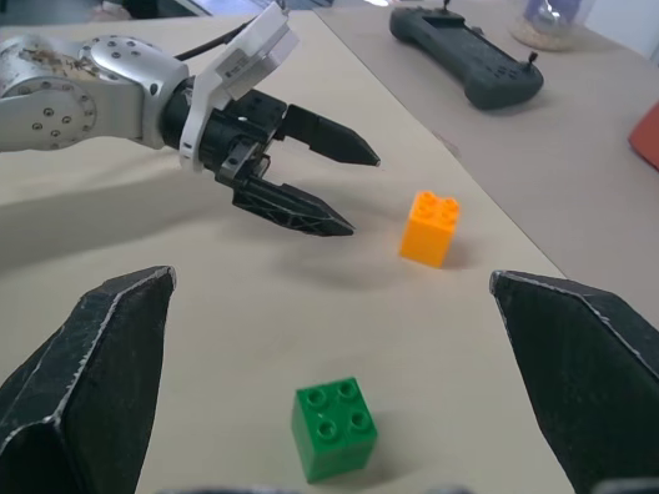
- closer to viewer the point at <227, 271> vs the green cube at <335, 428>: the green cube at <335, 428>
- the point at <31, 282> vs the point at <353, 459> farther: the point at <31, 282>
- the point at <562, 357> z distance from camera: 8.3 centimetres
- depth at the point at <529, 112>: 54.1 centimetres
